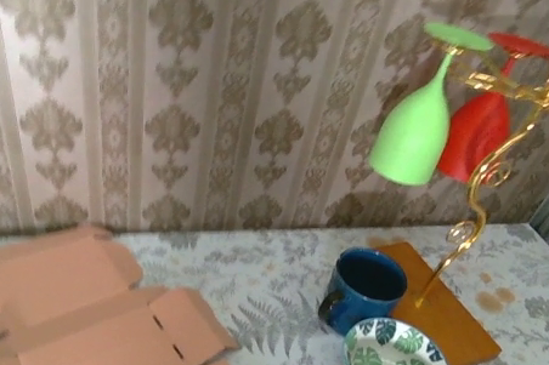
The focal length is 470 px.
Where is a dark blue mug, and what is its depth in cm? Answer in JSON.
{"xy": [381, 285], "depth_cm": 60.5}
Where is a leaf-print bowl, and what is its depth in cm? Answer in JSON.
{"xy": [386, 354], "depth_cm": 57.3}
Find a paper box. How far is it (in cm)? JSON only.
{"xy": [152, 340], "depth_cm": 52.6}
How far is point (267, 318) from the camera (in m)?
0.606
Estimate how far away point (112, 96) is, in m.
0.545
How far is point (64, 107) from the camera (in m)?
0.541
